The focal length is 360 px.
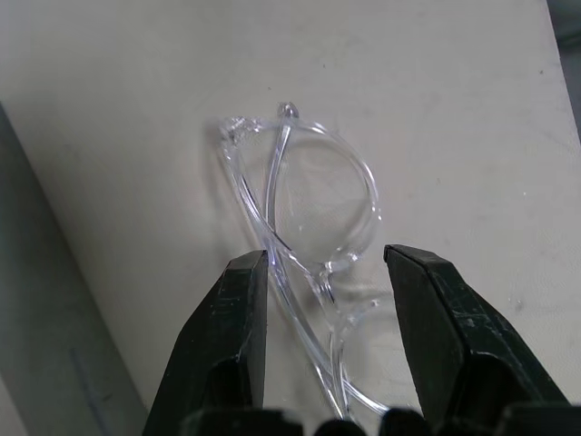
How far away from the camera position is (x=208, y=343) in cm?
6.5

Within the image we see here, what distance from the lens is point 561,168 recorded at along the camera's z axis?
14.1cm

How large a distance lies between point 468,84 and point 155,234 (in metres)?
0.135

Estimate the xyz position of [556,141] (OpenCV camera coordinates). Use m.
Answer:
(0.106, -0.032, 0.142)

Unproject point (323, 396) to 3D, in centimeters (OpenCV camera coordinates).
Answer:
(1.1, 6.0, 12.1)

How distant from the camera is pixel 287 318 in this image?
125 mm

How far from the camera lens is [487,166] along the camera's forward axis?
0.462ft

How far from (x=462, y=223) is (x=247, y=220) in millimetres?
83

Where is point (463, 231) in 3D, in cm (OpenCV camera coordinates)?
(6.7, 0.4, 13.8)

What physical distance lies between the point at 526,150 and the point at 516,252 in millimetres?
42

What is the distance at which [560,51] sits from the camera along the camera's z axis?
142 millimetres

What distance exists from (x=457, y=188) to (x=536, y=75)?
2.30 inches

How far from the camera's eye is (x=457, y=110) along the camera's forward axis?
0.466ft

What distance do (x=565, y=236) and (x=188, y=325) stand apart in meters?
0.147

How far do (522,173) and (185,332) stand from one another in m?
0.140

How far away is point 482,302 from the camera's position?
0.070m

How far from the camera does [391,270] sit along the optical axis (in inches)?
4.34

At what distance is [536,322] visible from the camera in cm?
13.8
